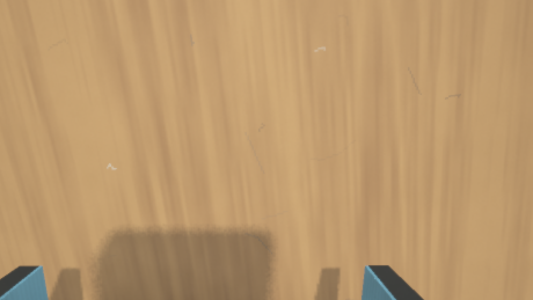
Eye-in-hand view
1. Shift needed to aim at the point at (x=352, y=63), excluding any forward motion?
To aim the arm at the point at (x=352, y=63), jog it 49 mm right and 67 mm up.
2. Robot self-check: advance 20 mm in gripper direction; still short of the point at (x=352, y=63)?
yes
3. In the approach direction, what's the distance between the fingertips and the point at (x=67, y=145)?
Along where the gripper points, the separation between its tips and the point at (x=67, y=145) is 31 mm.
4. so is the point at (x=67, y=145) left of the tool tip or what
yes
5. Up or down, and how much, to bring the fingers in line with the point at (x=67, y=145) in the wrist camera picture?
In the wrist view, the vertical jog that puts the tool tip in line with the point at (x=67, y=145) is 38 mm up.
